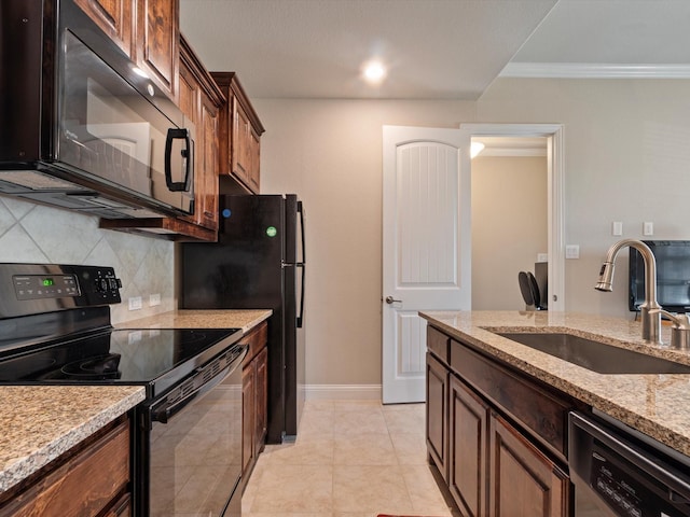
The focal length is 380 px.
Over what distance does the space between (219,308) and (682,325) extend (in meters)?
2.21

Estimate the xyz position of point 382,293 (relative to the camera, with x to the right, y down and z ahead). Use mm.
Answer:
(311, 293, 3189)

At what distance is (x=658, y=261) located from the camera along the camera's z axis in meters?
3.02

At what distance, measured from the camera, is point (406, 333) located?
3129mm

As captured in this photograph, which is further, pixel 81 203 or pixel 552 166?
pixel 552 166

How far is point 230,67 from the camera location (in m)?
2.76

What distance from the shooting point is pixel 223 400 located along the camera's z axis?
1.37 meters

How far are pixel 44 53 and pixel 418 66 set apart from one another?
7.95 feet

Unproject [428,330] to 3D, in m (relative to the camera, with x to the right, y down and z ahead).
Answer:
(0.46, 0.39, 2.10)

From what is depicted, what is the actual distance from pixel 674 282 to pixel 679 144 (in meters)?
1.23

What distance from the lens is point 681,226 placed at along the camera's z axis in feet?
10.7

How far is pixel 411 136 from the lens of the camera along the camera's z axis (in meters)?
3.14

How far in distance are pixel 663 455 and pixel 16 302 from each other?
64.2 inches

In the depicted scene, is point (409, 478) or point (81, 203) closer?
point (81, 203)

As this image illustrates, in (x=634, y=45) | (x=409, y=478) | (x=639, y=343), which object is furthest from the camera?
(x=634, y=45)

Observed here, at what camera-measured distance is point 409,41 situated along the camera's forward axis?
2.41 m

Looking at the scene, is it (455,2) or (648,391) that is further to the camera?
(455,2)

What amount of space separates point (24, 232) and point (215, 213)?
3.41 feet

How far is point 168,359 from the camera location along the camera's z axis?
108cm

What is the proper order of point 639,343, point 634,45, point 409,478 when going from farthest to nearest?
point 634,45
point 409,478
point 639,343

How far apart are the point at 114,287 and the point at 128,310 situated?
0.25m

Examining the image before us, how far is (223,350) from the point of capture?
140 centimetres

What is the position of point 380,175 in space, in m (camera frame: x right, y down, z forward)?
(0.30, -0.71, 3.26)
